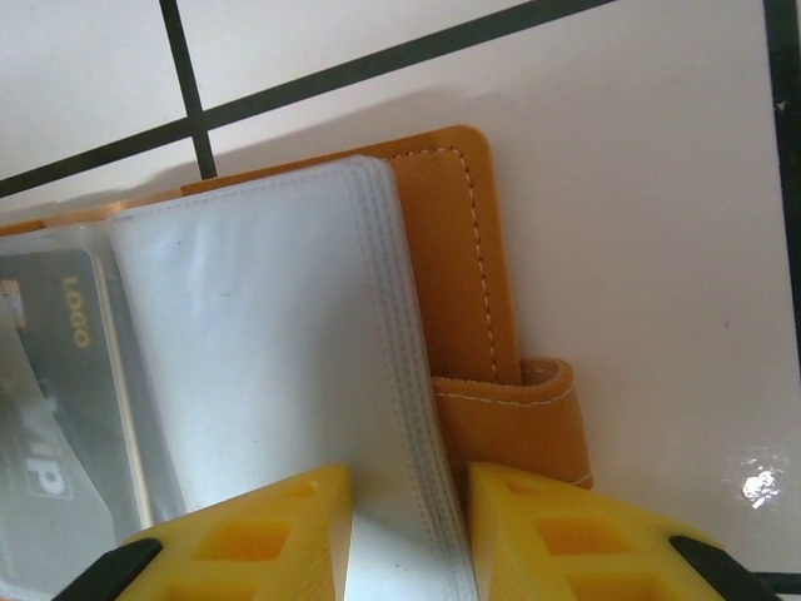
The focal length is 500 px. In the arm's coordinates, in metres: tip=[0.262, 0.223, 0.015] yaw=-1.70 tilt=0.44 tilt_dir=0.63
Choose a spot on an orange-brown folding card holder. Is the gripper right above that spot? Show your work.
Orange-brown folding card holder: at (510, 412)
Where the gripper would land: (411, 488)
Offset right in the image ≈ 0.019 m
Offset up in the image ≈ 0.018 m
Image right, in the arm's axes = (cos(yaw), sin(yaw)) = (cos(-1.70), sin(-1.70)) = (-0.129, -0.992)
Image up, in the arm's axes = (-sin(yaw), cos(yaw)) = (0.992, -0.129)
Move = offset right * image right + offset up * image up = 0.019 * (-0.129, -0.992) + 0.018 * (0.992, -0.129) = (0.015, -0.021) m
Target = tip + move = (0.262, 0.223) + (0.015, -0.021) = (0.277, 0.202) m
Length of the move = sqrt(0.015^2 + (-0.021)^2) = 0.026 m
Lined up (within 0.02 m)? 0.026 >= 0.02, so no
